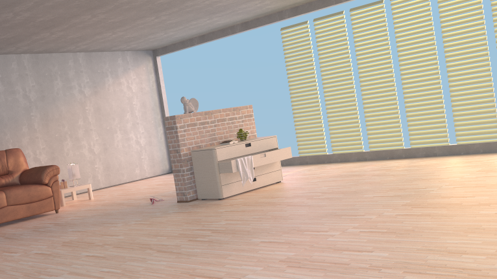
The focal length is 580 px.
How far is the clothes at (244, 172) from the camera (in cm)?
667.6
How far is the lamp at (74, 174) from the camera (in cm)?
893.5
